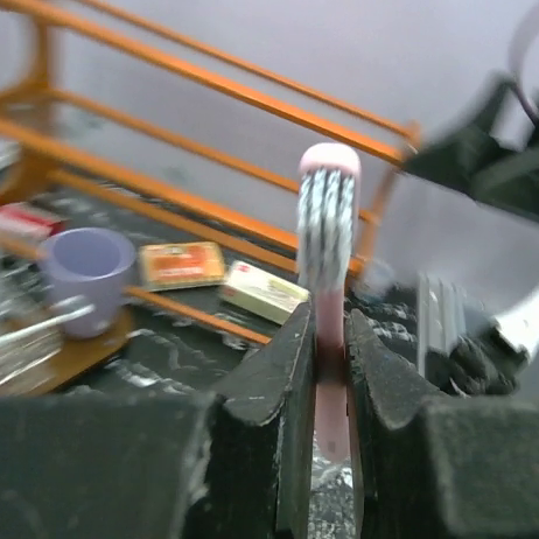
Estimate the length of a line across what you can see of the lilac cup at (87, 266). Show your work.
Actual size ≈ 11.8 cm
Endpoints: (87, 228), (87, 337)
Apparent size = 337 - 228 = 109 px
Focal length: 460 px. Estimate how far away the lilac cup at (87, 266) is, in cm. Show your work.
Depth = focal length × actual size / apparent size = 460 × 11.8 / 109 = 49.8 cm
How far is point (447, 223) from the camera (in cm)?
81.3
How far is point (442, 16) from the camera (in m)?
0.63
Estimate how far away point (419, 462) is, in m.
0.04
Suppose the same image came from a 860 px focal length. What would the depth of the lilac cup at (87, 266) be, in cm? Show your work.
Depth = focal length × actual size / apparent size = 860 × 11.8 / 109 = 93.1 cm
